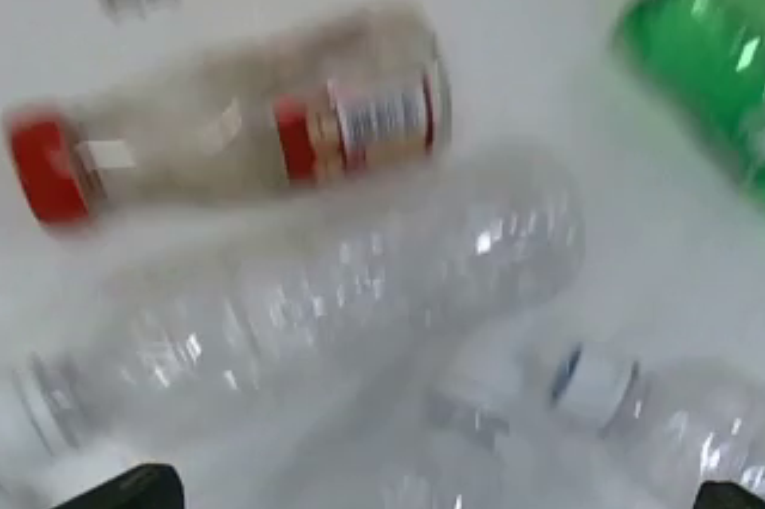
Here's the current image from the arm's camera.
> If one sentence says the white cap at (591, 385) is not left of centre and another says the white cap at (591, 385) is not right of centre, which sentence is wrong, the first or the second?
The second.
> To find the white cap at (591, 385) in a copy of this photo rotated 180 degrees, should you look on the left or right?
Left.
